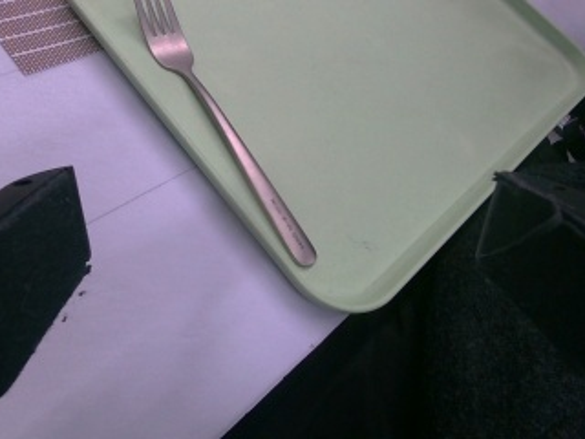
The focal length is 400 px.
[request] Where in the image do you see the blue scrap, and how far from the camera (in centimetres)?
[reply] I don't see the blue scrap anywhere in the frame.
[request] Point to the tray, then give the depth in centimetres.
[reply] [419, 138], 27.2 centimetres
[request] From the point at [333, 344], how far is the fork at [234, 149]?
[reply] About 11.8 centimetres.
